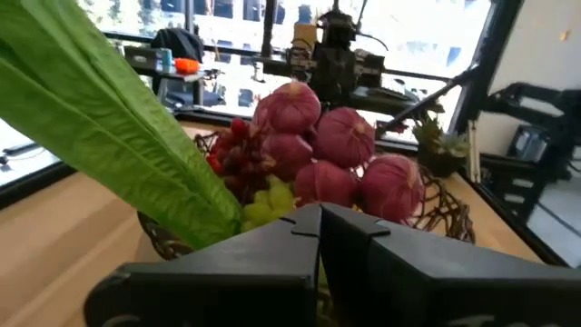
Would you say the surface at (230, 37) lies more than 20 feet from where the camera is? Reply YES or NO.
NO
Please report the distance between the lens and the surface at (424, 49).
8.2 feet
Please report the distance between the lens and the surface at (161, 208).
0.6 feet
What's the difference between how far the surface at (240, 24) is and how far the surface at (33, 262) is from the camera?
8.5 feet
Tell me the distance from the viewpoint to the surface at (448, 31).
8.0 feet
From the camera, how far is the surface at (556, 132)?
2.4 feet
